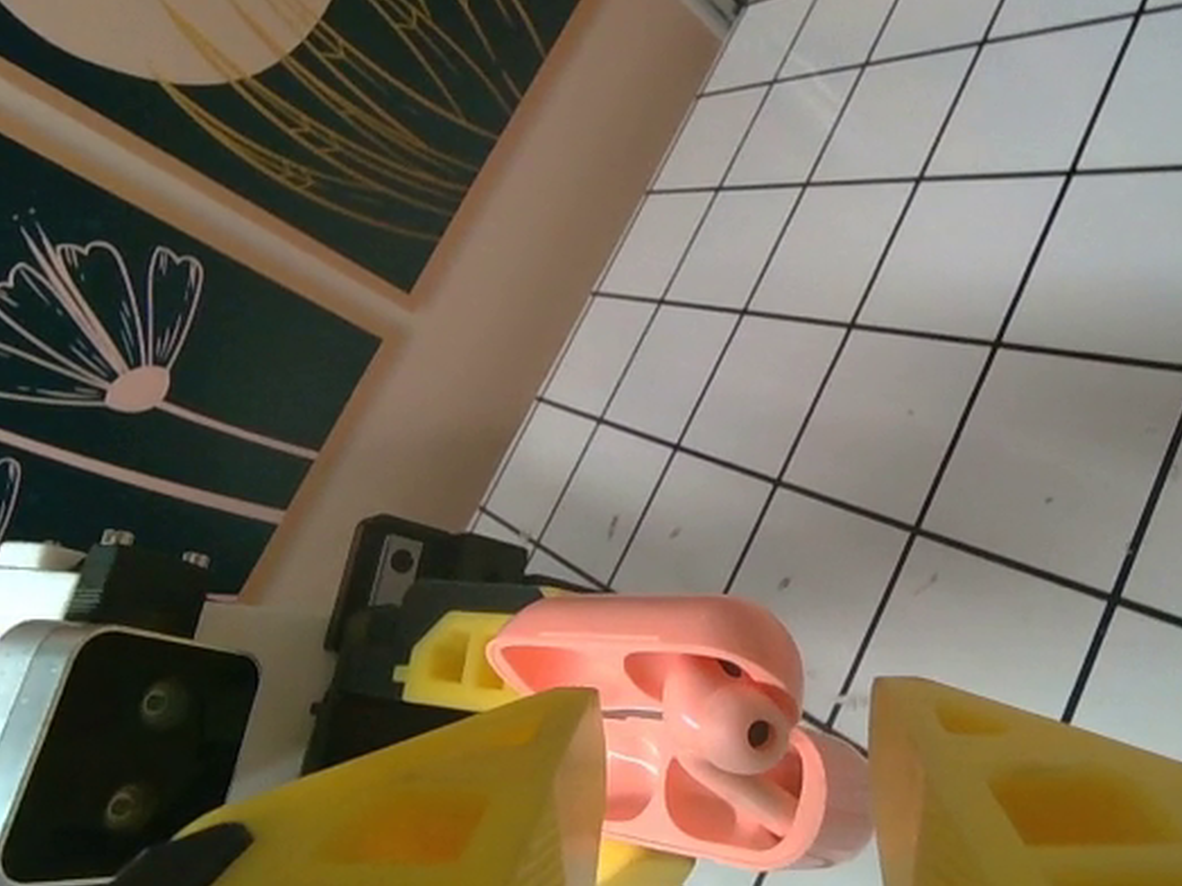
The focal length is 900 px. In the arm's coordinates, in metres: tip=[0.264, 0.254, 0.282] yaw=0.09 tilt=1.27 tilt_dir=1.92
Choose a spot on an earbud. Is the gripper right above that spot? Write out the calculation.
Earbud: at (737, 724)
Spot straight below the gripper: right of the image
Offset right in the image ~ -0.010 m
Offset up in the image ~ 0.007 m
Image right, in the arm's axes = (cos(yaw), sin(yaw)) = (cos(0.09), sin(0.09)) = (0.996, 0.090)
Image up, in the arm's axes = (-sin(yaw), cos(yaw)) = (-0.090, 0.996)
Move = offset right * image right + offset up * image up = -0.010 * (0.996, 0.090) + 0.007 * (-0.090, 0.996) = (-0.011, 0.006) m
New position = tip + move = (0.264, 0.254) + (-0.011, 0.006) = (0.253, 0.260) m
Length of the move = sqrt((-0.011)**2 + 0.006**2) = 0.013 m
Lined up (within 0.02 m)? 0.013 < 0.02, so yes
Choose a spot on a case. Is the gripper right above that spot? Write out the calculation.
Case: at (649, 656)
Spot straight below the gripper: right of the image
Offset right in the image ~ -0.025 m
Offset up in the image ~ 0.019 m
Image right, in the arm's axes = (cos(yaw), sin(yaw)) = (cos(0.09), sin(0.09)) = (0.996, 0.090)
Image up, in the arm's axes = (-sin(yaw), cos(yaw)) = (-0.090, 0.996)
Move = offset right * image right + offset up * image up = -0.025 * (0.996, 0.090) + 0.019 * (-0.090, 0.996) = (-0.027, 0.017) m
New position = tip + move = (0.264, 0.254) + (-0.027, 0.017) = (0.237, 0.271) m
Length of the move = sqrt((-0.027)**2 + 0.017**2) = 0.032 m
Lined up (within 0.02 m)? 0.032 >= 0.02, so no
